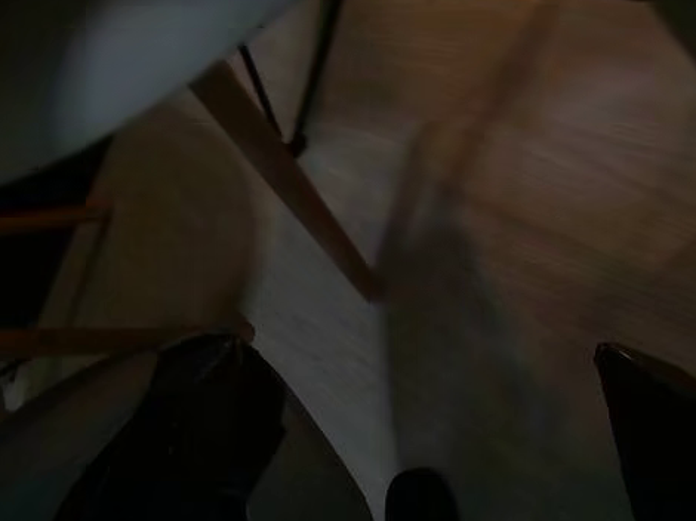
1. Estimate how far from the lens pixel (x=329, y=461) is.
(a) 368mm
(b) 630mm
(a)
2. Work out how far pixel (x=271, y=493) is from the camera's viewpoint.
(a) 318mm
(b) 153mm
(a)
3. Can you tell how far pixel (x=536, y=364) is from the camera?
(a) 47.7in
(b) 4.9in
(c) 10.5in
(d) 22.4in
(d)
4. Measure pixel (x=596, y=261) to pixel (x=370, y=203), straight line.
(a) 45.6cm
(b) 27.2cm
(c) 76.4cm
(b)
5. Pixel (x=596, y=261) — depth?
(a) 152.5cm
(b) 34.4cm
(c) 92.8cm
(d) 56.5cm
(d)
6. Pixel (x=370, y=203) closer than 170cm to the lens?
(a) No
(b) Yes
(b)
